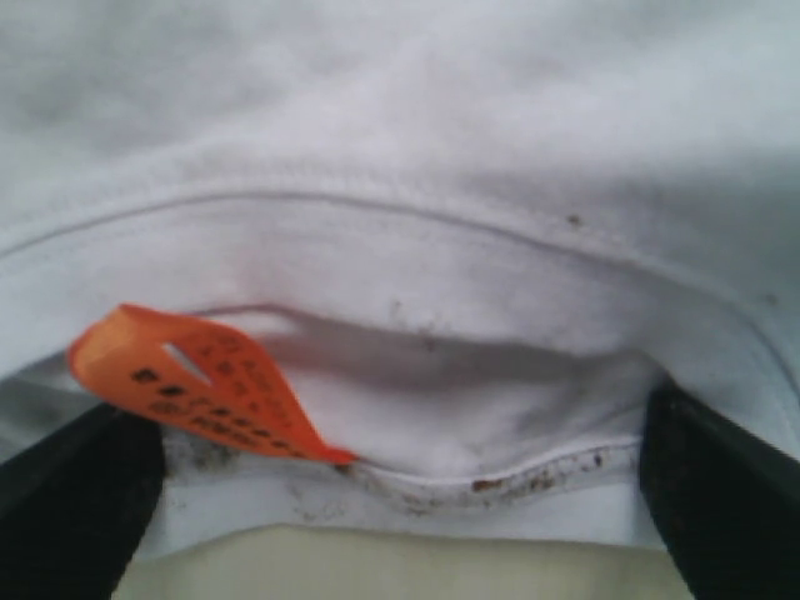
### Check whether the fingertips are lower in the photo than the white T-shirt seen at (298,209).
Yes

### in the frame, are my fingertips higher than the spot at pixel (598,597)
Yes

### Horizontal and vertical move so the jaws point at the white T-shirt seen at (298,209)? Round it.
Left 1 inch, then up 2 inches

